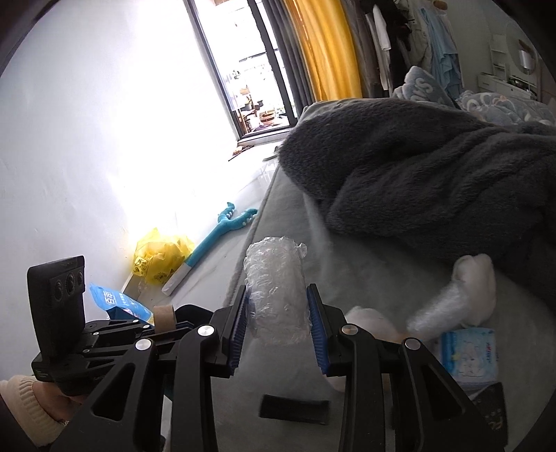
The spot at pixel (281, 98) has a depth from the camera of 1832 mm.
From the lens, the spot at pixel (301, 387) is about 143 mm away.
From the viewpoint of this photo, the spot at pixel (242, 299) is 103 mm away.
The difference in camera distance, the spot at pixel (398, 100) minus the spot at pixel (446, 290), is 74 mm.
Looking at the spot at pixel (340, 74) and the spot at pixel (335, 182), the camera sits closer to the spot at pixel (335, 182).
